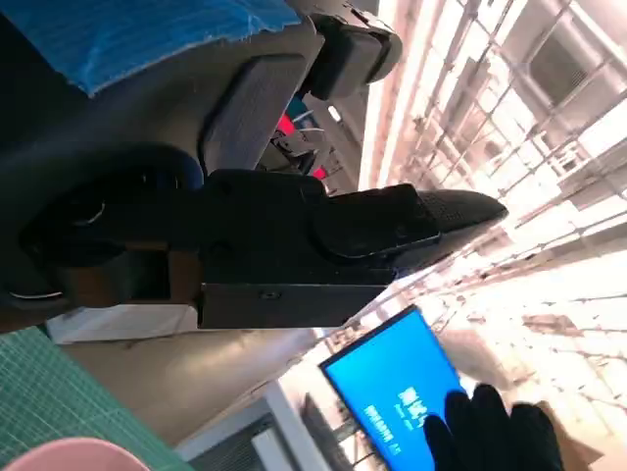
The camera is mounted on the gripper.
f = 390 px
is the point at column 86, row 416 nearer to camera compared to the point at column 384, row 439
True or false? True
What is the depth value of the point at column 133, row 320? 163.7 centimetres
what depth is the point at column 186, row 453 at 119.3 centimetres
For this image, determine the depth of the point at column 369, row 410. 115.7 centimetres
For this image, determine the depth of the point at column 106, row 400. 43.7 centimetres
Calculate the distance from the point at column 369, row 410 to the point at column 106, row 400. 89.4 centimetres
How far does the camera sit from the point at column 385, row 418? 116.7 centimetres
If I drew a straight line from the point at column 385, row 418 to the point at column 186, row 453, how long would it be? 63.0 centimetres
